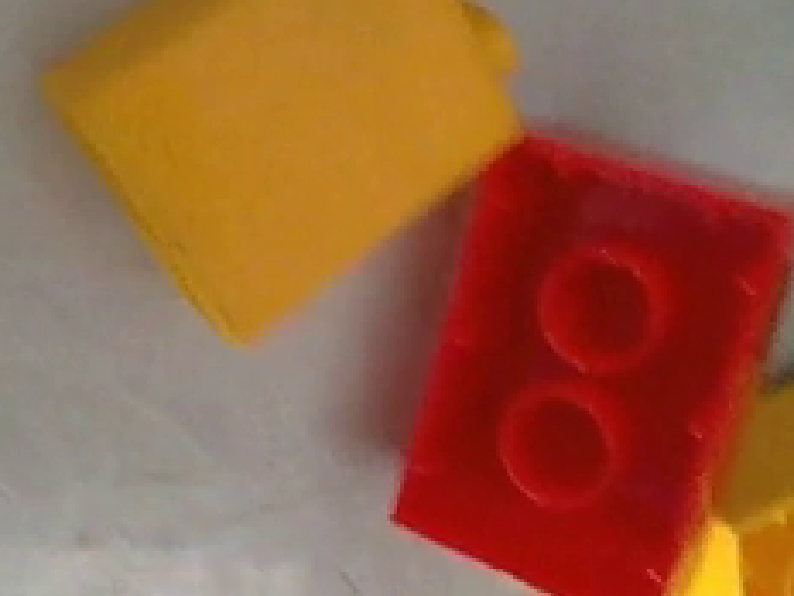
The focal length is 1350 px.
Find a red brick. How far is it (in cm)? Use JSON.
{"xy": [597, 378], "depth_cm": 14.5}
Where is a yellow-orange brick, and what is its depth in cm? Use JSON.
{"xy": [282, 90], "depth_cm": 12.8}
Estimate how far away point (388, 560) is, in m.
0.170
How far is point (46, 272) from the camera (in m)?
0.141
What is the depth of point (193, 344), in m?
0.150
